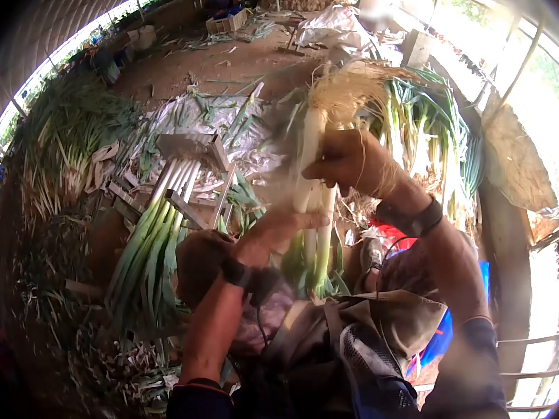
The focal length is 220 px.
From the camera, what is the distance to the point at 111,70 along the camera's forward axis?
159.1 cm

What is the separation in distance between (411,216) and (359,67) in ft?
0.634

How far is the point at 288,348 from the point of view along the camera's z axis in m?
0.388

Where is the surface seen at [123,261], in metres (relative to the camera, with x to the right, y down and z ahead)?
(-0.544, 0.177, 0.584)

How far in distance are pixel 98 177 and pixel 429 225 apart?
1.667 meters

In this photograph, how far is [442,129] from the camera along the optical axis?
70.3cm

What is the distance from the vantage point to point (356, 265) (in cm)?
81.2

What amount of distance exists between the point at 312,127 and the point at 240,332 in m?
0.409

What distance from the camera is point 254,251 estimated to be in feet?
1.066

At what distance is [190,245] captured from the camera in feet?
1.290

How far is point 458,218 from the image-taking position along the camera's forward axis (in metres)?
0.717

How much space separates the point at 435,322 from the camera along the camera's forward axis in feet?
1.119

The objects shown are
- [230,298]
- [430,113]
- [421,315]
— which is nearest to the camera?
[230,298]

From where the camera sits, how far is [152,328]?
54.5 centimetres

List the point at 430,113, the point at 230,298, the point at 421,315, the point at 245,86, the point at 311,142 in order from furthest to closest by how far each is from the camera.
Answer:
the point at 245,86
the point at 430,113
the point at 421,315
the point at 230,298
the point at 311,142

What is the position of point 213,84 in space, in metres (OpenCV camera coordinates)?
(-0.542, -1.011, 1.472)

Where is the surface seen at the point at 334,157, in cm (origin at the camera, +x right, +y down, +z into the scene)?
(6.9, -6.6, 26.1)

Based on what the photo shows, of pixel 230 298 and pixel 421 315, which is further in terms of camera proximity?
pixel 421 315

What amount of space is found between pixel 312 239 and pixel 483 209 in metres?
1.186

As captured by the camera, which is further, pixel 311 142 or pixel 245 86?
pixel 245 86

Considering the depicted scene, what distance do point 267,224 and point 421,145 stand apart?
29.97 inches

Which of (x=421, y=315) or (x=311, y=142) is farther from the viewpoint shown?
(x=421, y=315)

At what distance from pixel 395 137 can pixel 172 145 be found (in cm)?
91.2
